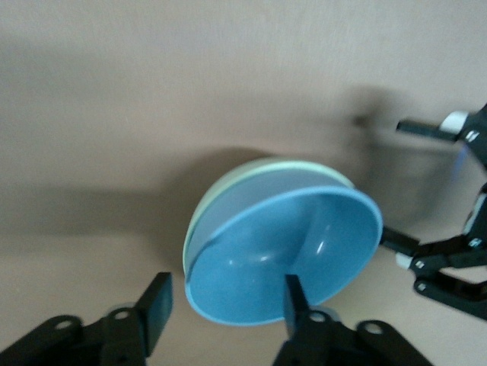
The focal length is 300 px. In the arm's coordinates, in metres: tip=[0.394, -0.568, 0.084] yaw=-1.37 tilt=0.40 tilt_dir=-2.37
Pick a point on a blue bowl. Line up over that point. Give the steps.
Blue bowl: at (281, 252)
Where the gripper would land: (208, 218)
Error right in the image ≈ 0.058 m
Error up in the image ≈ -0.031 m
Image right, in the arm's axes = (cos(yaw), sin(yaw)) = (cos(-1.37), sin(-1.37)) = (0.199, -0.980)
Image up, in the arm's axes = (-sin(yaw), cos(yaw)) = (0.980, 0.199)
Move = error right × image right + error up × image up = 0.058 × (0.199, -0.980) + (-0.031) × (0.980, 0.199) = (-0.019, -0.063) m
Target = tip + move = (0.394, -0.568) + (-0.019, -0.063) = (0.375, -0.631) m
Distance to move = √((-0.019)² + (-0.063)²) = 0.066 m
Already lined up (within 0.02 m)? 0.066 ≥ 0.02, so no
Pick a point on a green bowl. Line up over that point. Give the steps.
Green bowl: at (250, 168)
Where the gripper would land: (208, 218)
Error right in the image ≈ 0.026 m
Error up in the image ≈ 0.058 m
Image right, in the arm's axes = (cos(yaw), sin(yaw)) = (cos(-1.37), sin(-1.37)) = (0.199, -0.980)
Image up, in the arm's axes = (-sin(yaw), cos(yaw)) = (0.980, 0.199)
Move = error right × image right + error up × image up = 0.026 × (0.199, -0.980) + 0.058 × (0.980, 0.199) = (0.062, -0.014) m
Target = tip + move = (0.394, -0.568) + (0.062, -0.014) = (0.456, -0.582) m
Distance to move = √(0.062² + (-0.014)²) = 0.064 m
Already lined up (within 0.02 m)? 0.064 ≥ 0.02, so no
